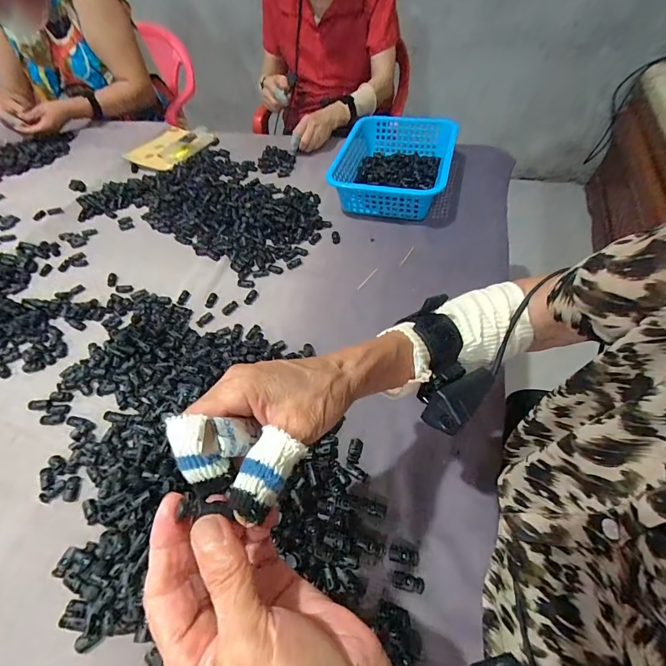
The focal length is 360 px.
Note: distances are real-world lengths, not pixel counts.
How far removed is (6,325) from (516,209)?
1865mm

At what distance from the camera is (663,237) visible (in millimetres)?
227

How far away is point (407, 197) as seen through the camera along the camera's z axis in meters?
0.657

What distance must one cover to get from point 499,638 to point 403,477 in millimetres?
154

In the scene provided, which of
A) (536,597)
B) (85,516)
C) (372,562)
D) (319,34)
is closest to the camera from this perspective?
(536,597)

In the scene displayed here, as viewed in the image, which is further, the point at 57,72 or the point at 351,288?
the point at 57,72

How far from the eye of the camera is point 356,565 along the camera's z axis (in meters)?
0.362

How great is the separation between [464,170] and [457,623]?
812 mm

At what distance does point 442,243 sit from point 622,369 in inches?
18.33

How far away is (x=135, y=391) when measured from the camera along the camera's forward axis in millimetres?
498

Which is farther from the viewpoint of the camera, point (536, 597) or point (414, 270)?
point (414, 270)

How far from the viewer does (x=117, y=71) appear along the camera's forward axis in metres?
1.085

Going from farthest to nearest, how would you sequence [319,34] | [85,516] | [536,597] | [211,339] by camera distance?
[319,34]
[211,339]
[85,516]
[536,597]

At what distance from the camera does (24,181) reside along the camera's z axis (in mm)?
889

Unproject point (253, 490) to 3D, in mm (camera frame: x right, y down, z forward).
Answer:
(-39, 77, 176)

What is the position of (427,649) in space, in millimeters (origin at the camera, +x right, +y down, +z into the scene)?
(84, 280, 321)

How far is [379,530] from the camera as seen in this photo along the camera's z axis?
1.257 ft

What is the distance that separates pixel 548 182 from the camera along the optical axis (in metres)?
1.646

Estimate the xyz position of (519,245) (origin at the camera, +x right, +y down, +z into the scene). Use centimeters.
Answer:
(93.3, -43.7, 181.4)

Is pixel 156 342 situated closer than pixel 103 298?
Yes

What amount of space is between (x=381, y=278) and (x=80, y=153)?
91.1 cm

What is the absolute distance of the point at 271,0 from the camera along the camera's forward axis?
0.924 meters

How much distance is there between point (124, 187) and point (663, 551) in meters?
1.034
